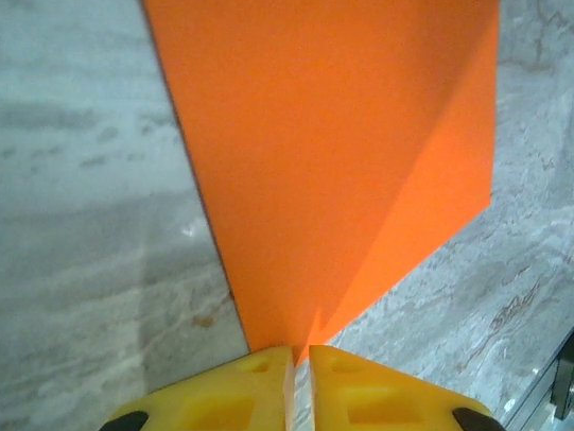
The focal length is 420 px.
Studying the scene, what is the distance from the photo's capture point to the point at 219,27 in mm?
62

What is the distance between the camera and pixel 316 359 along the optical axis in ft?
0.268

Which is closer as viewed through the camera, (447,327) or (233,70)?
(233,70)

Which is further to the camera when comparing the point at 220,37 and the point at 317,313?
the point at 317,313

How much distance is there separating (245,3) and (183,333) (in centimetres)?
5.5

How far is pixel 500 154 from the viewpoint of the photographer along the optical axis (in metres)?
0.137

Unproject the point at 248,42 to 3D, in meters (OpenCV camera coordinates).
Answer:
(-0.006, -0.027, 0.066)

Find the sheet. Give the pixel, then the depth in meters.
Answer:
(327, 115), 0.081 meters

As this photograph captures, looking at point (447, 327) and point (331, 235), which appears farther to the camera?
point (447, 327)

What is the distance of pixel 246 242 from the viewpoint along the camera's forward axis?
7.6cm

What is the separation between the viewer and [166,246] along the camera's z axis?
6.6 centimetres

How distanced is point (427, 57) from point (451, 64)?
1.1 centimetres

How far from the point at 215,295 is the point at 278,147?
0.029 metres

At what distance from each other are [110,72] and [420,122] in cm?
7.3

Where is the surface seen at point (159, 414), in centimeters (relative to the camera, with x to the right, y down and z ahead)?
(-1.9, 3.0, 6.4)

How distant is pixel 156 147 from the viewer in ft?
0.200

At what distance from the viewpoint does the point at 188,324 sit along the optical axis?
7.3cm

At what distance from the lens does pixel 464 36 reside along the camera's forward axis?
0.342 ft
